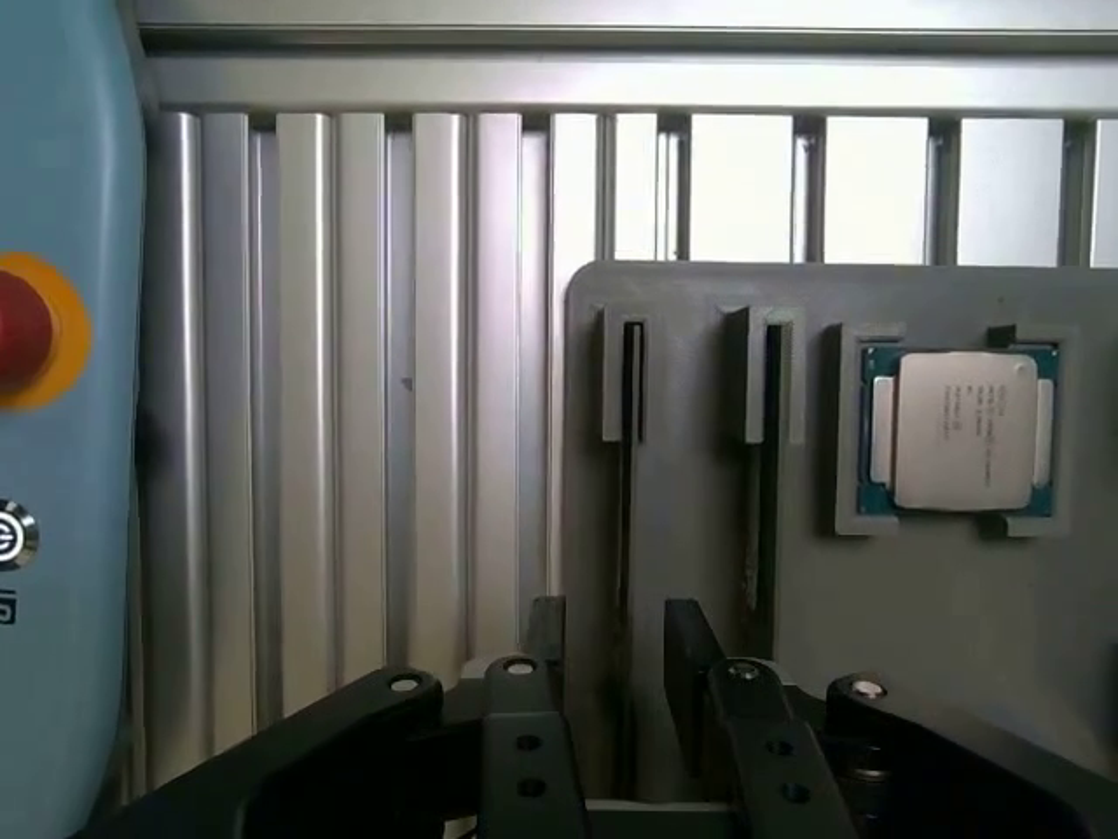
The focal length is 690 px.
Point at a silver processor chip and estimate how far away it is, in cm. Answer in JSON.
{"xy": [965, 420], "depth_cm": 18.4}
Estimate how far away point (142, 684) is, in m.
0.210
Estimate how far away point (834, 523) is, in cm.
19.1
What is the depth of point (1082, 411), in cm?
19.8
